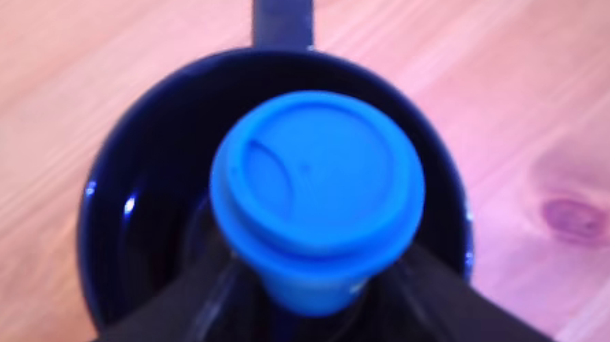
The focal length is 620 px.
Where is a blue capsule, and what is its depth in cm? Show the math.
Position in the image: (317, 189)
Edges: (243, 259), (392, 121)
Span in pixels = √((392 − 243)² + (259 − 121)²) = 203 px
Actual span ≈ 3.4 cm
Depth = focal length × actual span ÷ span in pixels = 620 × 3.4 ÷ 203 = 10.4 cm
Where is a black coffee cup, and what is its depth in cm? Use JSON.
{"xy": [119, 222], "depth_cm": 14.1}
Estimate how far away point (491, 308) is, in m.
0.09
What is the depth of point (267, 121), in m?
0.11
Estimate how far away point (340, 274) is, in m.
0.09
